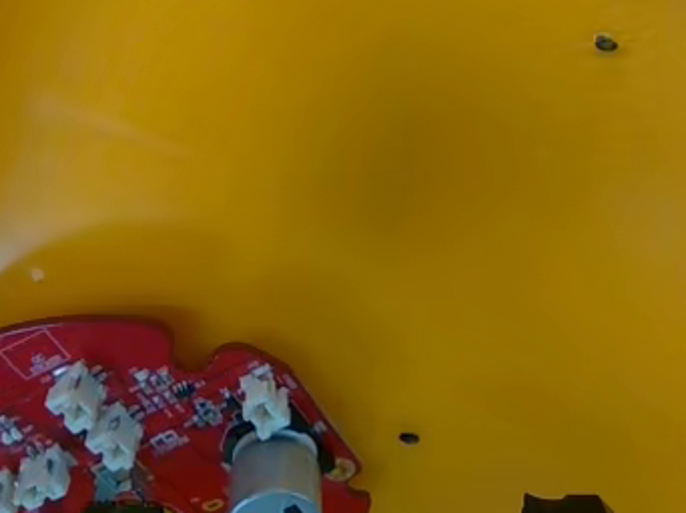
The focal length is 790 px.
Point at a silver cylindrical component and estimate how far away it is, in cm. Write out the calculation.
Location: (277, 493)
Endpoints: (229, 492), (319, 492)
Size in the image = 319 - 229 = 90 px
Physical size ≈ 1.5 cm
Distance from the camera = focal length · physical size / size in the image = 790 · 1.5 / 90 = 13.2 cm
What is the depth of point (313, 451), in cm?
14.1
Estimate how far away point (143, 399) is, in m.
0.136
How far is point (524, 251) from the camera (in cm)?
14.5
